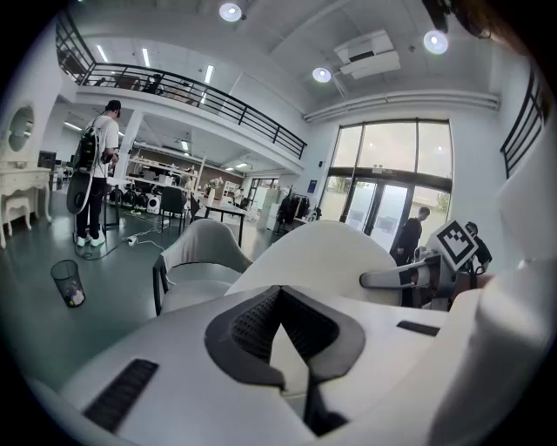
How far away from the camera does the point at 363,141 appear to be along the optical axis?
10.815 feet

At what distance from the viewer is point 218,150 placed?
446.1 cm

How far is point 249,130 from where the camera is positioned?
3.21m

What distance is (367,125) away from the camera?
318.4 cm

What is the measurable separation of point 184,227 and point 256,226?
9.756 ft

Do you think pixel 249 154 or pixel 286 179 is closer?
pixel 249 154

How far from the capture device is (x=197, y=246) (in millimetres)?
703

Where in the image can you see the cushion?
(330, 253)

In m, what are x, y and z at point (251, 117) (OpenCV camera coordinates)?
(-0.822, -3.268, 3.370)

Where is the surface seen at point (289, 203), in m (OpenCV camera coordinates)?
(0.337, -0.611, 4.066)

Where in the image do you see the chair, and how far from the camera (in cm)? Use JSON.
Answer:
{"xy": [196, 261], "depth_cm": 70.0}

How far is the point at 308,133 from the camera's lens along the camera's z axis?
4693mm

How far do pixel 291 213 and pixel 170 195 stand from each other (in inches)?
128.61

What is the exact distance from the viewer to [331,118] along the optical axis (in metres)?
3.96

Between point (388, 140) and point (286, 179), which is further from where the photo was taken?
point (286, 179)

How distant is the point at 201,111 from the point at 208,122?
325 millimetres

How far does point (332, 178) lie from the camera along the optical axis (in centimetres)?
404.8

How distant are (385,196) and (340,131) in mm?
2911

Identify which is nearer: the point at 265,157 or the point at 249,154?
the point at 265,157
